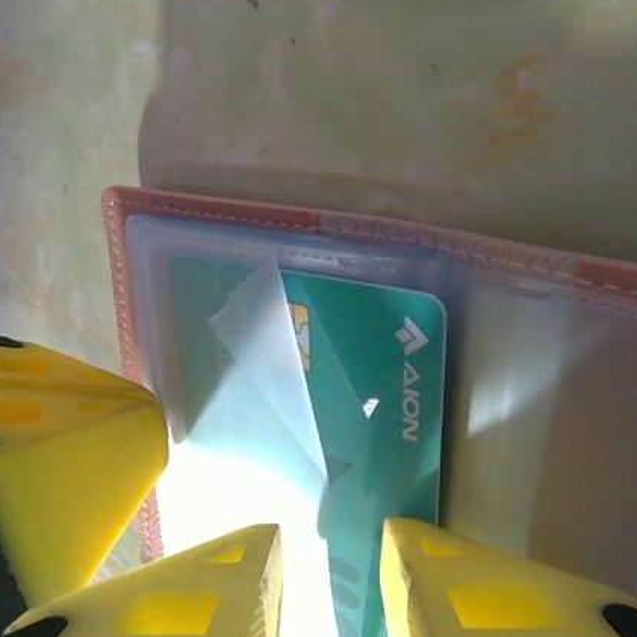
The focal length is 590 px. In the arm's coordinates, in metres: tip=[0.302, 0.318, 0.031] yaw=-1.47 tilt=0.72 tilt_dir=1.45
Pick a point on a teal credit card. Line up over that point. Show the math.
Teal credit card: pixel (388, 379)
Spot straight below the gripper: (369, 522)
Error right in the image ≈ 0.004 m
Error up in the image ≈ 0.028 m
Image right, in the arm's axes = (cos(yaw), sin(yaw)) = (cos(-1.47), sin(-1.47)) = (0.101, -0.995)
Image up, in the arm's axes = (-sin(yaw), cos(yaw)) = (0.995, 0.101)
Move = error right · image right + error up · image up = 0.004 · (0.101, -0.995) + 0.028 · (0.995, 0.101) = (0.028, -0.001) m
Goal = tip + move = (0.302, 0.318) + (0.028, -0.001) = (0.330, 0.317) m
Length of the move = √(0.028² + (-0.001)²) = 0.028 m
Lined up to begin with (within 0.02 m)? 0.028 ≥ 0.02, so no
